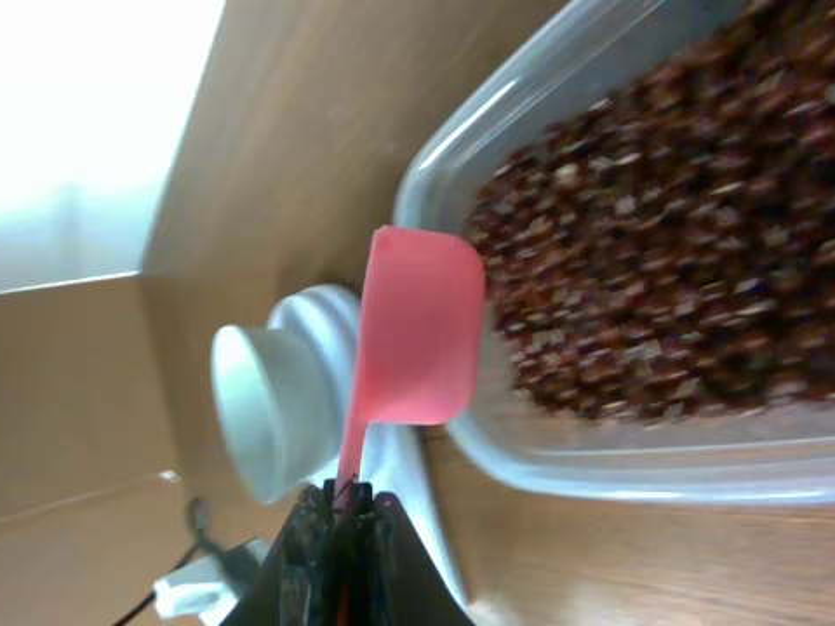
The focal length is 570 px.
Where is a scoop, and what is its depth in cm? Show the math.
Pixel: (425, 272)
Opposite edges: (358, 358), (476, 375)
Size in the image = √((476 - 358)² + (375 - 358)²) = 119 px
Real size ≈ 2.4 cm
Distance from the camera = focal length × real size / size in the image = 570 × 2.4 / 119 = 11.5 cm
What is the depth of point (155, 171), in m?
0.786
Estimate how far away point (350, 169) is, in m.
0.373
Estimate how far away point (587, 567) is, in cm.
25.3
